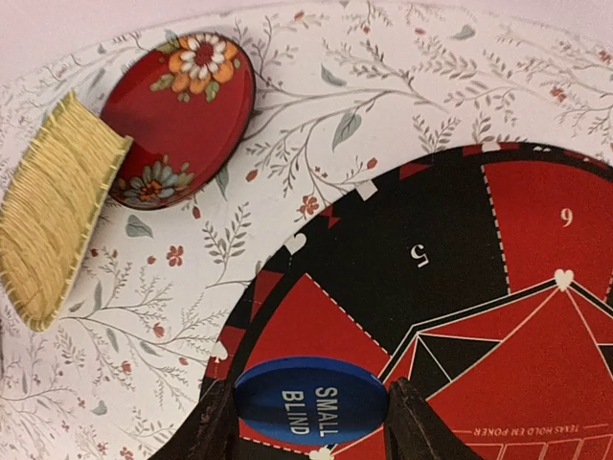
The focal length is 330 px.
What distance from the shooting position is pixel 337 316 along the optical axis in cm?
20.2

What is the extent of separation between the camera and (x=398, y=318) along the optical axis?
19.5 centimetres

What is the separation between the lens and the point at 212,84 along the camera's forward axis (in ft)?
0.779

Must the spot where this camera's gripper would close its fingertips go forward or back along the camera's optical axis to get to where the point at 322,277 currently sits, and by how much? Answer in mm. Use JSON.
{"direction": "forward", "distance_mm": 114}

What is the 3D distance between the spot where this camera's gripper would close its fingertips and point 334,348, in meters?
0.110

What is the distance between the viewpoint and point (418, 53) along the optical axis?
0.217 m

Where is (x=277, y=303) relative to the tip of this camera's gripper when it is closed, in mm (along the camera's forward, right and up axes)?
(117, -21, 3)

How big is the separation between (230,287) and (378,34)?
0.224 metres

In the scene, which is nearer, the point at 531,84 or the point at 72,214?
the point at 531,84

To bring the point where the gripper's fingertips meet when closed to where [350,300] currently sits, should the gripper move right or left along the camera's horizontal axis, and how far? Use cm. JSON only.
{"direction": "right", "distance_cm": 2.5}

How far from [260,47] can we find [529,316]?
28.9cm

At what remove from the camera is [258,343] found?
0.686 feet

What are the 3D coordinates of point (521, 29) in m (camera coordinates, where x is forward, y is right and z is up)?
(0.203, 0.185, 0.172)

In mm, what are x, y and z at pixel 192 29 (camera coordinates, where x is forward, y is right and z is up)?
(262, -111, 192)

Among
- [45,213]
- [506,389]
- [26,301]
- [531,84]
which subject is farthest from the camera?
[45,213]

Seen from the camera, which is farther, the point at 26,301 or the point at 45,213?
the point at 45,213

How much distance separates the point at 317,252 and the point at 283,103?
0.369 ft

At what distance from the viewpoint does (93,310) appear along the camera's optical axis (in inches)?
9.53

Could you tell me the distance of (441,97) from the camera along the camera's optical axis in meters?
0.210

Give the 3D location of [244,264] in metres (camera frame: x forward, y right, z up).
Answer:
(0.220, -0.043, -0.024)

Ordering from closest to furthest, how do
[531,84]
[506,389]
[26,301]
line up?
[506,389], [531,84], [26,301]

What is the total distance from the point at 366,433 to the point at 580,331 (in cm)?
20.9

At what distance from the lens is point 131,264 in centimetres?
23.9

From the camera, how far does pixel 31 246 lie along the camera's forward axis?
0.844ft

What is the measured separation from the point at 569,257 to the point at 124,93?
15.20 inches

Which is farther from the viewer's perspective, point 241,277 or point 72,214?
point 72,214

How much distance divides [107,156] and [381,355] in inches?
9.82
